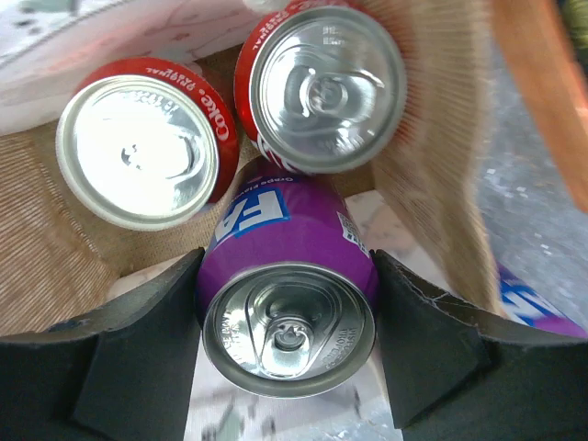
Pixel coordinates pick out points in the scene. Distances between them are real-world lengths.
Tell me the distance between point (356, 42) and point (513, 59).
16 cm.
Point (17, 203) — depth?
18 cm.
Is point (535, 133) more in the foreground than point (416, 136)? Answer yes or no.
No.
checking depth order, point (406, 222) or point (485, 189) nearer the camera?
Point (406, 222).
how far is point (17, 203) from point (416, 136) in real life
19 cm.
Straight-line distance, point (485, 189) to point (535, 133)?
5 cm.
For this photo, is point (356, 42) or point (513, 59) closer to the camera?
Point (356, 42).
